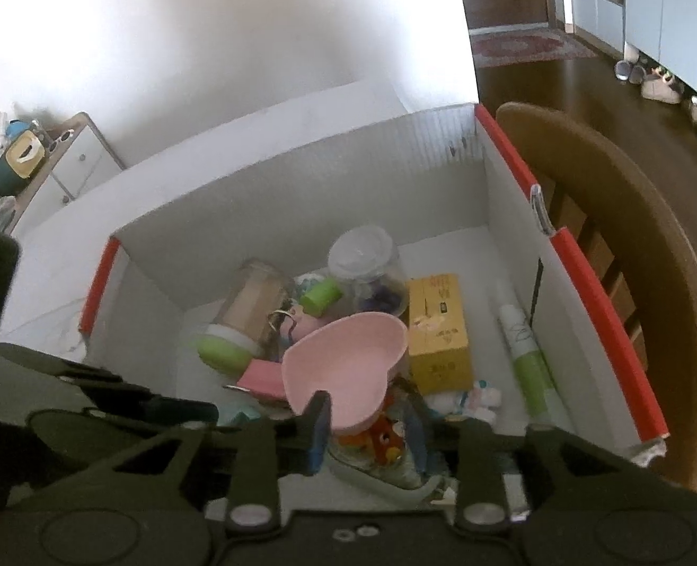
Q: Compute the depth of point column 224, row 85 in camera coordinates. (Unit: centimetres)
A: 103.8 centimeters
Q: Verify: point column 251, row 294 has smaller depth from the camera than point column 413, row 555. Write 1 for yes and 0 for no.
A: 0
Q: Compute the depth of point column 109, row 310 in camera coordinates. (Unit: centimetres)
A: 22.6 centimeters
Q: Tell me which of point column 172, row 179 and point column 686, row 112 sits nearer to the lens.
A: point column 172, row 179
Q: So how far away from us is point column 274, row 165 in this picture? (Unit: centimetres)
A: 22.9 centimeters
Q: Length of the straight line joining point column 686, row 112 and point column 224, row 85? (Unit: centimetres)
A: 186.8 centimeters
